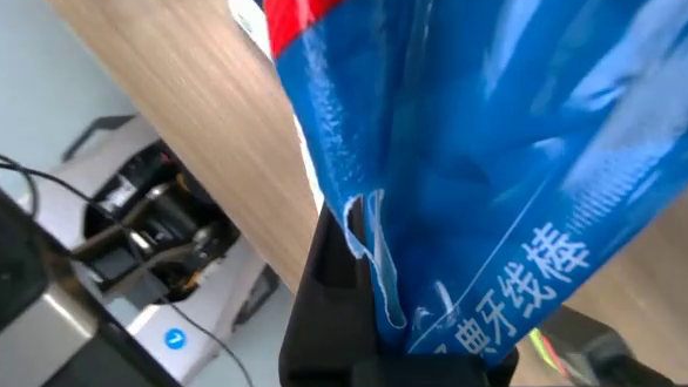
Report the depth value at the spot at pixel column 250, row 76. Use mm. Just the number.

374

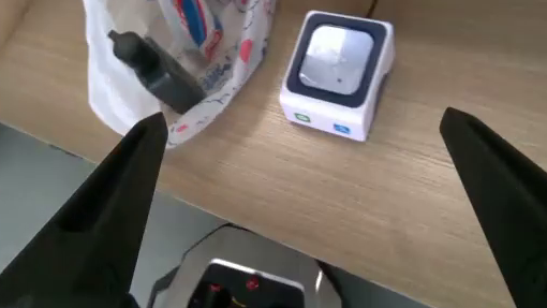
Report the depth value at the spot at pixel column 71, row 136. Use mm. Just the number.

472

